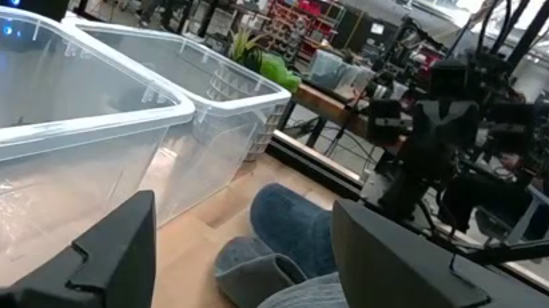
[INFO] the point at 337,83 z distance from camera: 235.8 cm.
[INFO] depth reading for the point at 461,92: 59.5 cm.
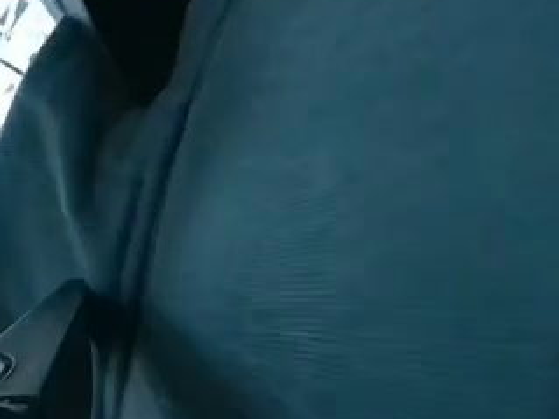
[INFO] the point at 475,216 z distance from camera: 6.3 cm.
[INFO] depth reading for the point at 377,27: 7.6 cm.
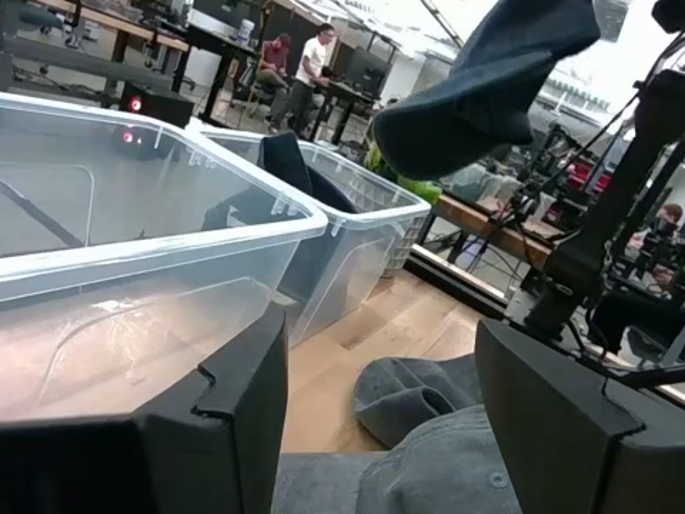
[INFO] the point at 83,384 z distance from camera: 23.3 cm.
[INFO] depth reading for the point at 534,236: 196.6 cm.
